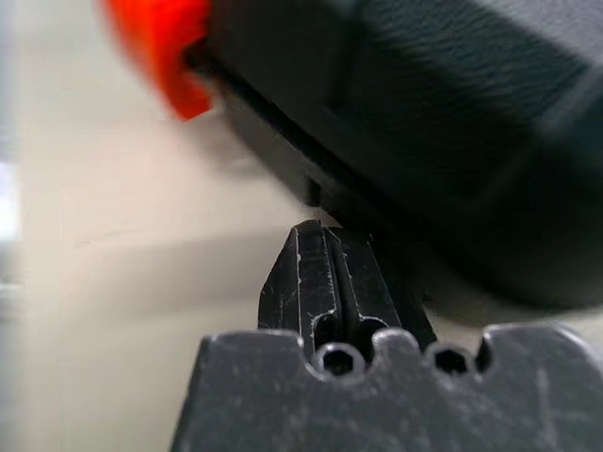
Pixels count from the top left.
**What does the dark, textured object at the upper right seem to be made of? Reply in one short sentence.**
It seems to be made of hard molded plastic.

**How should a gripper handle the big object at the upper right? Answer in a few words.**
Grip it firmly and lift steadily.

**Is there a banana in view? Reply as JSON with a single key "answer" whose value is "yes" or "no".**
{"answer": "no"}

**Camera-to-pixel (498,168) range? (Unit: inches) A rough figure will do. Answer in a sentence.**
It's about 2 inches away.

